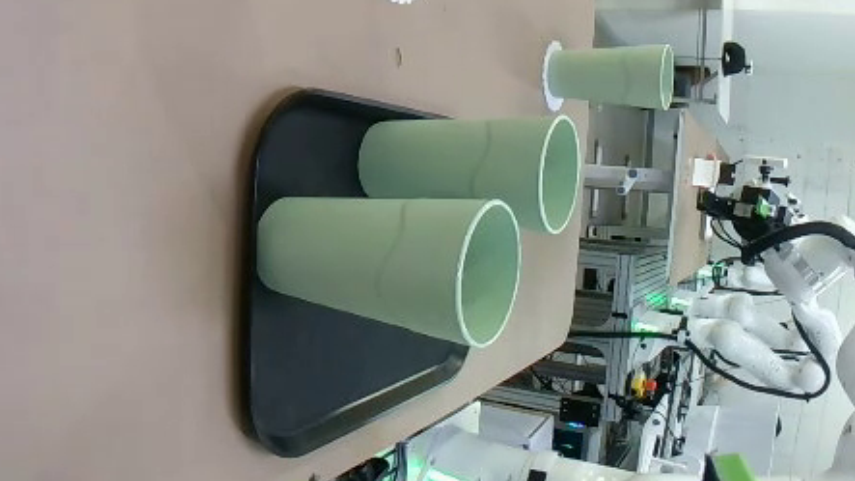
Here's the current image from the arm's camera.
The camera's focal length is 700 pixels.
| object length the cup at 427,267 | 6.7 inches. |
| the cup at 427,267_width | 2.8 inches. |
